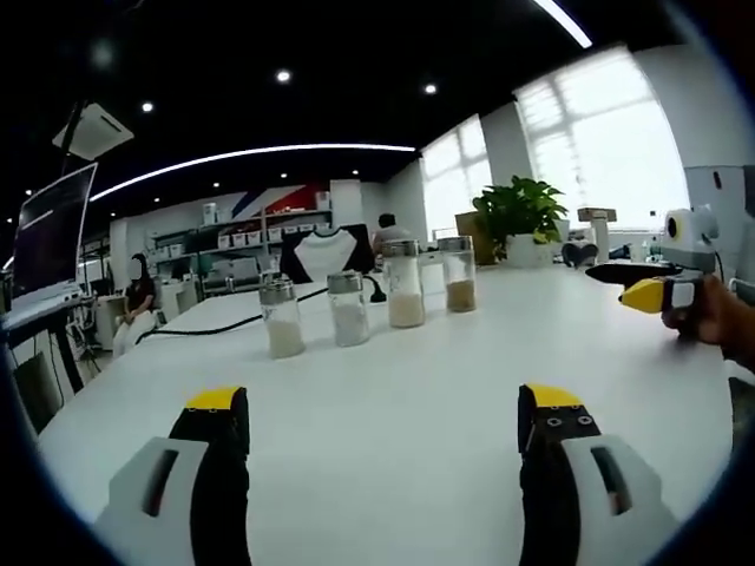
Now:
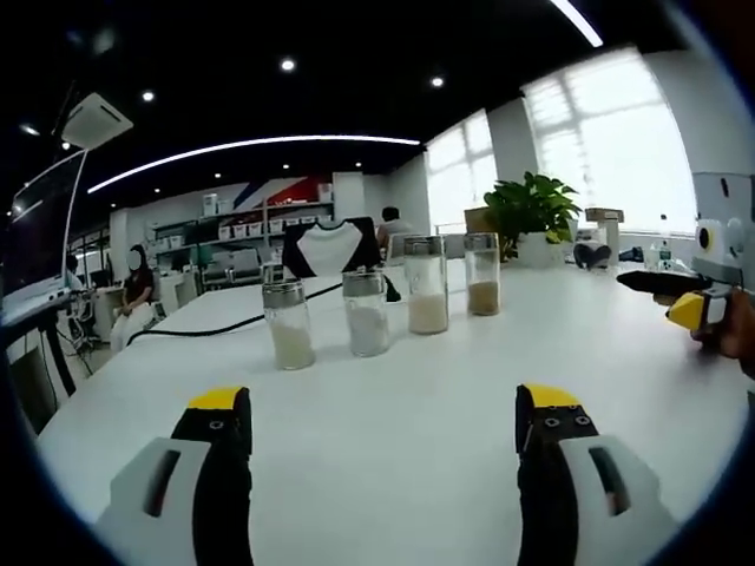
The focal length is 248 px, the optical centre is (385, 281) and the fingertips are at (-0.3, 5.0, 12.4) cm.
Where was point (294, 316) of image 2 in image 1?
[286, 311]
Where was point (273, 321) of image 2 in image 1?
[268, 317]
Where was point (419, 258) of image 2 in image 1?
[397, 260]
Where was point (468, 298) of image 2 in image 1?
[447, 296]
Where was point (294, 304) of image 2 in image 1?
[286, 300]
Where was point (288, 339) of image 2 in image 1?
[281, 332]
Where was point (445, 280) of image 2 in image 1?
[420, 278]
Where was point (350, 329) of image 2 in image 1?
[335, 324]
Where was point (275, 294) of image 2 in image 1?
[270, 292]
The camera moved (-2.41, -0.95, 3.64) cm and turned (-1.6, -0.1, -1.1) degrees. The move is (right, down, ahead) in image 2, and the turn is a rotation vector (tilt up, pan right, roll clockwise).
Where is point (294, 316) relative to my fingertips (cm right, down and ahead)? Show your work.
In image 1: (286, 311)
Lens distortion: small
Without the rotation = (286, 311) rotated by (1.6, 0.1, 1.1) degrees = (286, 302)
Disparity in y = 302 - 316 = -14 px
Pixels from centre = 302 - 281 = 21 px
Depth = (focal length * move down - pixels from centre * move ahead) / disparity = (248 * (-0.95) - 21 * 3.64) / (-14) = (-235.6 - 76.44) / (-14) = -312.04 / (-14) = 22.3 cm
Right of the camera: about -8.6 cm
Down from the camera: about 3.4 cm
From the fingertips = (right, down, depth) - fingertips = (-8.6, 3.4, 22.3) - (-0.3, 5.0, 12.4) = (-8.3, -1.6, 9.9) cm
If I closed now, would that point be between the fingertips? no
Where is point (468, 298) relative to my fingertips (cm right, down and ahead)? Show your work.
In image 1: (447, 296)
Lens distortion: too large to triangulate
Depth by eye: about 35.9 cm
Right of the camera: about 12.6 cm
Down from the camera: about 2.7 cm
From the fingertips = (right, down, depth) - fingertips = (12.6, 2.7, 35.9) - (-0.3, 5.0, 12.4) = (12.9, -2.3, 23.5) cm
If I closed now, would that point be between the fingertips? no
